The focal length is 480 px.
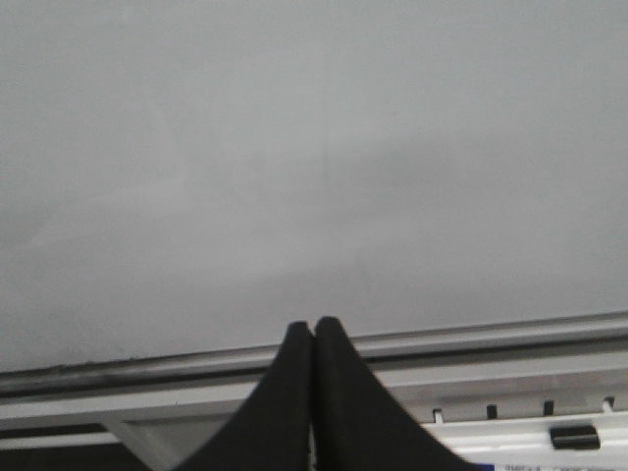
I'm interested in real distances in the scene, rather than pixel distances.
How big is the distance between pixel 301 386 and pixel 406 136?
0.493 feet

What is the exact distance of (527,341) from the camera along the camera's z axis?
291 mm

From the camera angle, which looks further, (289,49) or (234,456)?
(289,49)

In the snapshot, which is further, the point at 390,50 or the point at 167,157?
the point at 167,157

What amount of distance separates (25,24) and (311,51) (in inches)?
4.55

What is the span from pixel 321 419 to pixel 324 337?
17mm

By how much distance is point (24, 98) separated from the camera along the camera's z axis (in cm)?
21.5

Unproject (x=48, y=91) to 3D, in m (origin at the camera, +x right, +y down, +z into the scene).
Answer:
(-0.118, -0.058, 0.212)

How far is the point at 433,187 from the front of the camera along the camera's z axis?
227 mm

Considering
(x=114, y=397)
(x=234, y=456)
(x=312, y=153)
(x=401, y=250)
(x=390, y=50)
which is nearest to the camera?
(x=234, y=456)

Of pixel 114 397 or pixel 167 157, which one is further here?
pixel 114 397

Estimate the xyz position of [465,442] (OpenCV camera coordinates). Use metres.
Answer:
(0.115, 0.169, 0.377)

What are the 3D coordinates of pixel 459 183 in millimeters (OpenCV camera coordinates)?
(66, -20, 224)

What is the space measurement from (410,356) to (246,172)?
0.176 metres

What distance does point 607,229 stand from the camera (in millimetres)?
236

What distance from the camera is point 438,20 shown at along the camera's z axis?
0.593ft

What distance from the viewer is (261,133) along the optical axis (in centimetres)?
21.6

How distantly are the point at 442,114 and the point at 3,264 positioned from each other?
10.20 inches

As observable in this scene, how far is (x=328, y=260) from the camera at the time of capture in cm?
26.2

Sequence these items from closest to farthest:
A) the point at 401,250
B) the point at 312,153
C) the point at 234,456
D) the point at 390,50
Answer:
the point at 234,456 < the point at 390,50 < the point at 312,153 < the point at 401,250

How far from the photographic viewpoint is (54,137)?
0.226 m

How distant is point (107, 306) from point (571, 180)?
0.882 feet

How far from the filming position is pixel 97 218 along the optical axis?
0.255m
